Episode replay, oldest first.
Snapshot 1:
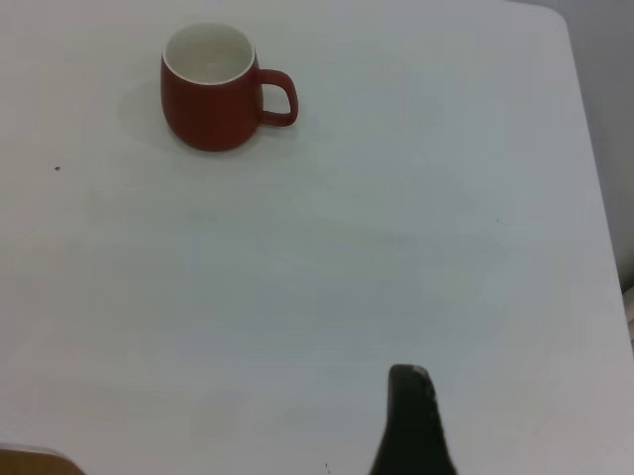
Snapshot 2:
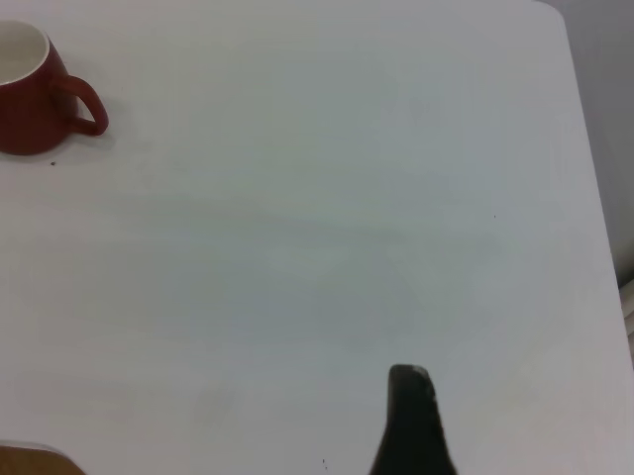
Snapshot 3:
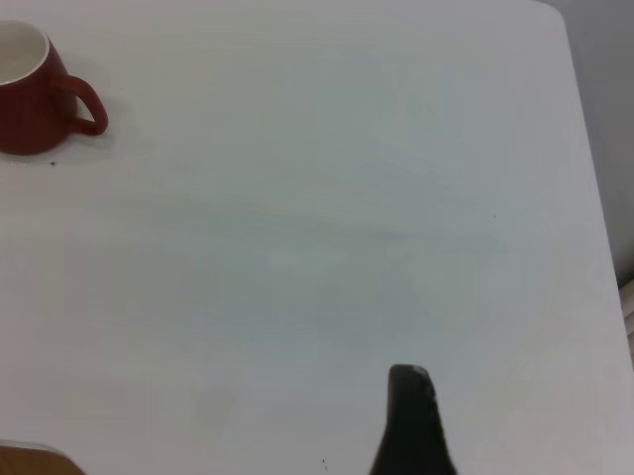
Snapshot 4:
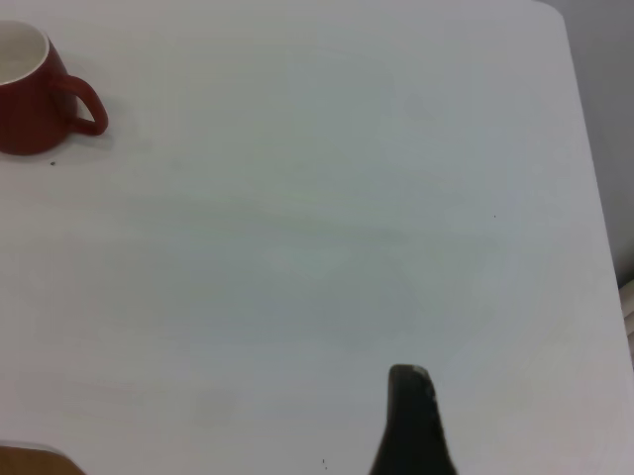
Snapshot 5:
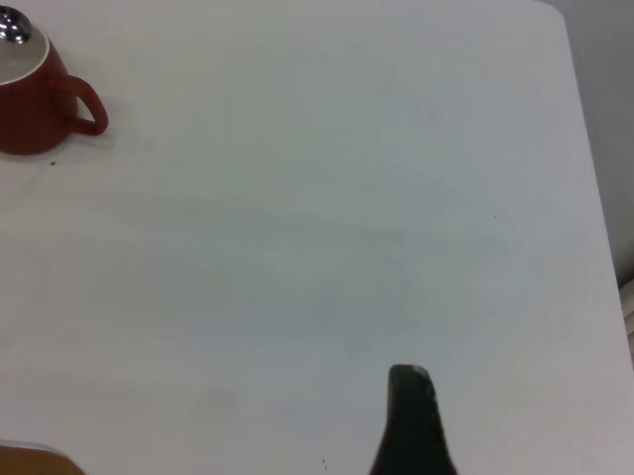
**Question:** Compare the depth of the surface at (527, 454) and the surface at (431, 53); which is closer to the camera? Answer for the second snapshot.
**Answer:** The surface at (527, 454)

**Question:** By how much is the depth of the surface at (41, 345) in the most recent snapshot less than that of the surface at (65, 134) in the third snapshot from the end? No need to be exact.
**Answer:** 9 cm

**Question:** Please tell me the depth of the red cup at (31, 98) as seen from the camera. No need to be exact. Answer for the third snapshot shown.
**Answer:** Approx. 50 cm

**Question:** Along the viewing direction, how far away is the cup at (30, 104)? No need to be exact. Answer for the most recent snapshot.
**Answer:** Approx. 50 cm

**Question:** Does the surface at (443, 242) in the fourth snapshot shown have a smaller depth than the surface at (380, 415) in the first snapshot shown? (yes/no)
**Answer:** No

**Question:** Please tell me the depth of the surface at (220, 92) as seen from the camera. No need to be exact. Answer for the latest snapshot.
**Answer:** Approx. 61 cm

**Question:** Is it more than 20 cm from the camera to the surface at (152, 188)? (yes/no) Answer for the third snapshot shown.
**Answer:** Yes

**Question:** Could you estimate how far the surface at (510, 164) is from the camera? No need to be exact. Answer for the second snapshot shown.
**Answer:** Approx. 61 cm

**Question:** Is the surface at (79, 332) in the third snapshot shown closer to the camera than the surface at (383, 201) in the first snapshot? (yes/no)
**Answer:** Yes

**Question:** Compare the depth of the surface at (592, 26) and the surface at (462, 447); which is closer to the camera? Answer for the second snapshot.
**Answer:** The surface at (462, 447)

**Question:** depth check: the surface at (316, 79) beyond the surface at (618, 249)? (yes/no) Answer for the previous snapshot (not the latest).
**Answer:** No

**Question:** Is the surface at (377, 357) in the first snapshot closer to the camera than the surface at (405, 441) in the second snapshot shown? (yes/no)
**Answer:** No

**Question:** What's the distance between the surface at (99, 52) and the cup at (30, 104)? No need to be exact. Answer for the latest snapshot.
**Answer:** Approx. 15 cm

